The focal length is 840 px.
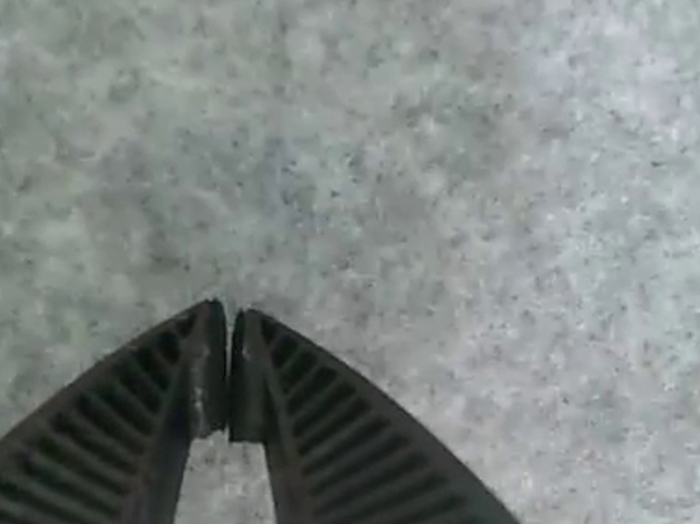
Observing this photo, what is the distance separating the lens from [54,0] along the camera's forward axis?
0.11m

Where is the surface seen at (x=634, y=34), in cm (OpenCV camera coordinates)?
(4.4, -3.6, 13.5)

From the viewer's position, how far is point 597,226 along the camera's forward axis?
140mm

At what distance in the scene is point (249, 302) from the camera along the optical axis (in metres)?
0.12

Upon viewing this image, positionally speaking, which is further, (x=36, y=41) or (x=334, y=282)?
(x=334, y=282)

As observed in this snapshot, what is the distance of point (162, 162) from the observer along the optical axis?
0.12 m

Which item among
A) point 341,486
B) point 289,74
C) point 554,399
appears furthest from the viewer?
point 554,399

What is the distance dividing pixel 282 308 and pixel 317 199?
1.7 centimetres

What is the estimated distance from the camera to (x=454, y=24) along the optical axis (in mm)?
126

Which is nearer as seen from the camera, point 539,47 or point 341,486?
point 341,486

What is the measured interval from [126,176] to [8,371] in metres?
0.03

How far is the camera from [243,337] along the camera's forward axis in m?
0.12

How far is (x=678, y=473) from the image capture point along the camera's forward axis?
0.503 feet

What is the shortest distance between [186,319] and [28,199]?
0.03m

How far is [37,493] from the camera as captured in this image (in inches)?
3.44

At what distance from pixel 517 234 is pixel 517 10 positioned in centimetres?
3.5

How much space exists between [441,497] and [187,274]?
49 mm

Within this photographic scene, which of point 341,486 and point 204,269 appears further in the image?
point 204,269

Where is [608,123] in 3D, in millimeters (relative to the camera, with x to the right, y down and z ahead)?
(41, -22, 137)

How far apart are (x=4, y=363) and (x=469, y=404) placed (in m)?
0.07

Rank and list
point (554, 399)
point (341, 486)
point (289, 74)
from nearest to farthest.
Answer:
1. point (341, 486)
2. point (289, 74)
3. point (554, 399)

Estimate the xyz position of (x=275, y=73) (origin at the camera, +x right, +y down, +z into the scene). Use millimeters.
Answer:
(-11, -27, 119)

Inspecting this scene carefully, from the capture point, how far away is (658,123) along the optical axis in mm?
139
